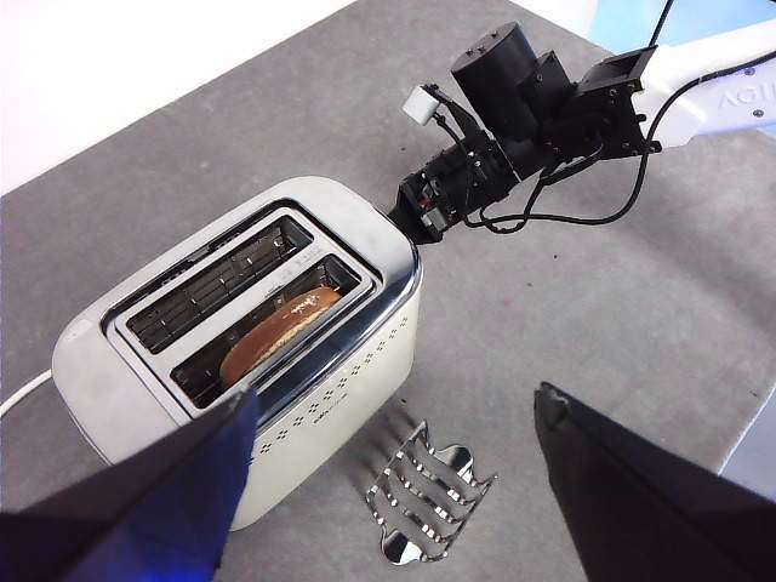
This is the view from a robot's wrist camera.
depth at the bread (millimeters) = 385
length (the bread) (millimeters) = 97
